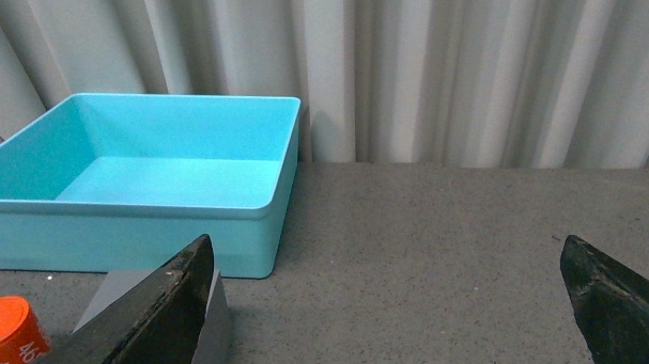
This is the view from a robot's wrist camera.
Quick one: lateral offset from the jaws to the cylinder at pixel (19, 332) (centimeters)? 23.2 cm left.
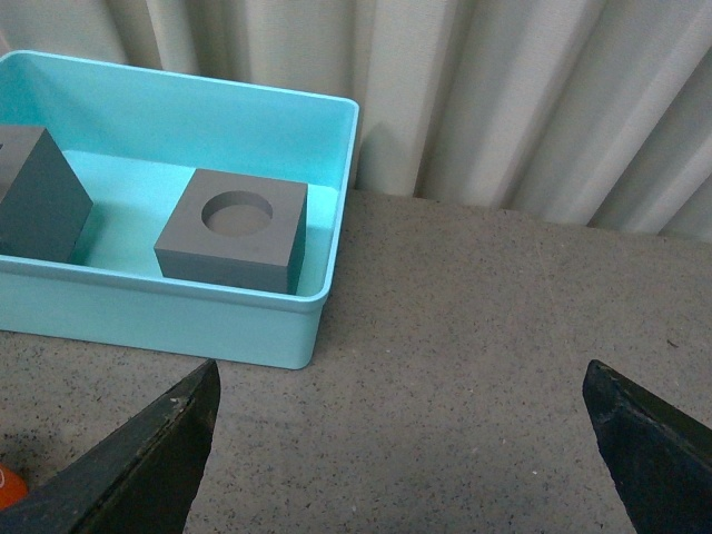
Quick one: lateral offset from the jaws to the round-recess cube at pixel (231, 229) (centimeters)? 10.0 cm left.
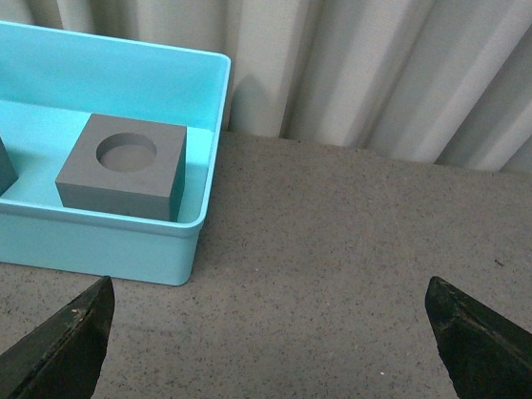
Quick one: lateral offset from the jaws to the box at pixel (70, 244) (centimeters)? 13.0 cm left.
